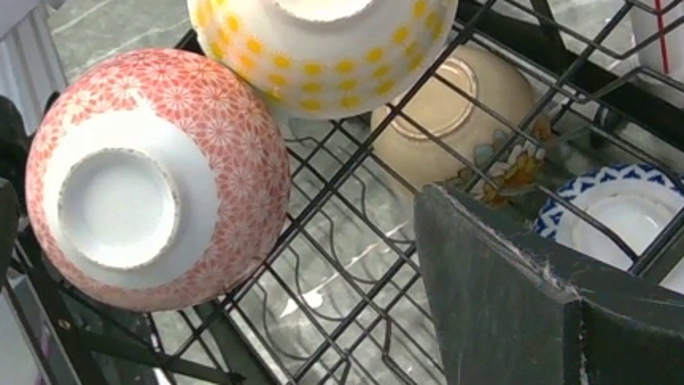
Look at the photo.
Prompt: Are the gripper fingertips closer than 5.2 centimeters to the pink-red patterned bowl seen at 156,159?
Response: Nope

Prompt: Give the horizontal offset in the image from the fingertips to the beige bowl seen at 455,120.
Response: Right: 131 millimeters

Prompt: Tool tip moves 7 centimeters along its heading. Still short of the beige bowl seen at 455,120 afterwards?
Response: Yep

